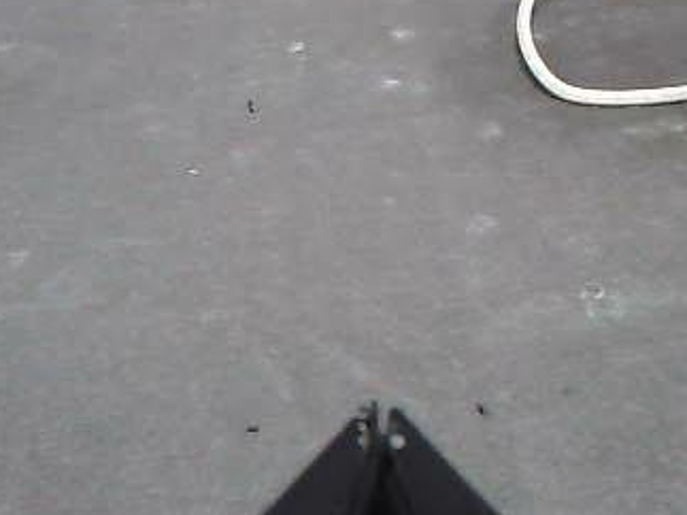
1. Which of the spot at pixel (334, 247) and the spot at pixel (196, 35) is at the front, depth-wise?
The spot at pixel (334, 247).
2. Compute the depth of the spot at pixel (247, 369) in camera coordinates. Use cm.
Roughly 33 cm.
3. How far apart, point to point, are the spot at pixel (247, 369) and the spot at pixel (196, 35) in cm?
Roughly 33 cm.
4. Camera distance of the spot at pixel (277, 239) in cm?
Roughly 40 cm.
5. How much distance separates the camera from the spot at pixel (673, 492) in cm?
Roughly 27 cm.
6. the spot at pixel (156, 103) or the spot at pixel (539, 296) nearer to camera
The spot at pixel (539, 296).
